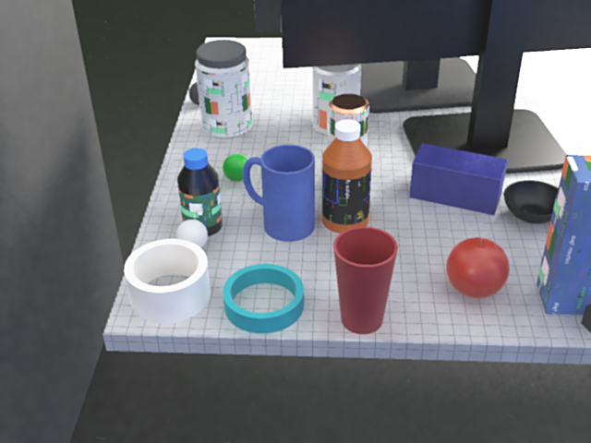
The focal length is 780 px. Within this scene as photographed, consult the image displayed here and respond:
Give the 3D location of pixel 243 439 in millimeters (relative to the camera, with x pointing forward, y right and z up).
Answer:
(1536, -103, -431)

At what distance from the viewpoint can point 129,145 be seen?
242.9 cm

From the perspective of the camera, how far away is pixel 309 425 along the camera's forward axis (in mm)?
1560

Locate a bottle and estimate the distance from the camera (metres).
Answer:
(199, 191), 0.973 metres

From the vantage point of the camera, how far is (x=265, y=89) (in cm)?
134.4

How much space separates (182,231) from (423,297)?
307 millimetres

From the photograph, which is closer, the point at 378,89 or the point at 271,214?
the point at 271,214

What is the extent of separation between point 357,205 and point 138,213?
4.126 feet

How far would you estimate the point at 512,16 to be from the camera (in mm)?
1033

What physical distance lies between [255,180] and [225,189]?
4.7 cm

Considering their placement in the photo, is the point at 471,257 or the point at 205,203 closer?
the point at 471,257

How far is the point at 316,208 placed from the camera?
1.064 meters

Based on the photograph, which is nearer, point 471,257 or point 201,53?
point 471,257

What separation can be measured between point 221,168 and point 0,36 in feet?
1.313

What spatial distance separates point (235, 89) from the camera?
1163mm

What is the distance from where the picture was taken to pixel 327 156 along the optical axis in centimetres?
97.0

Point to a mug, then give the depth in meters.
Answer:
(285,191), 0.959 meters

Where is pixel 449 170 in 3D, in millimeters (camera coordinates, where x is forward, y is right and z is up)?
(1030, 203, 68)

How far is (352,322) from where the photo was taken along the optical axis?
33.98 inches
